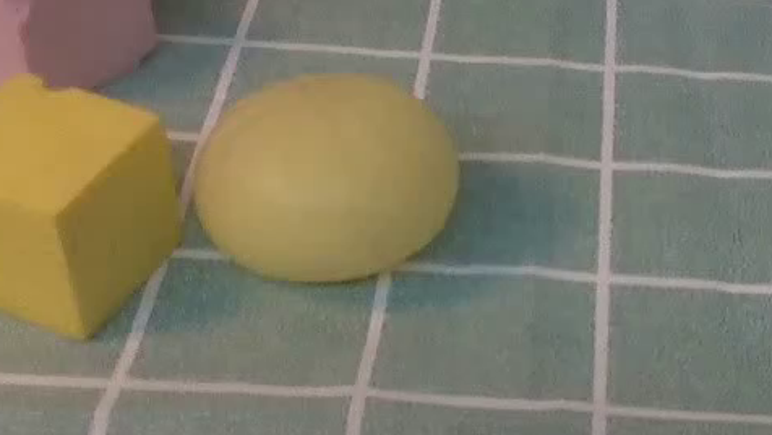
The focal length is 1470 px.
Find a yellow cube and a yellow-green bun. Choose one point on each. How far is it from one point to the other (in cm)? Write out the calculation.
Yellow cube: pixel (44, 182), depth ~ 28.7 cm
Yellow-green bun: pixel (325, 182), depth ~ 30.1 cm
Gap in the image plane ~ 5.2 cm
Depth gap = 30.1 - 28.7 = 1.4 cm
Total distance = sqrt(gap in the image plane**2 + depth gap**2) = sqrt(5.2**2 + 1.4**2) = 5.4 cm
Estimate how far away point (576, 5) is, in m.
0.41
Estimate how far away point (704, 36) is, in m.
0.41
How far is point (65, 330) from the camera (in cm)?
30.5
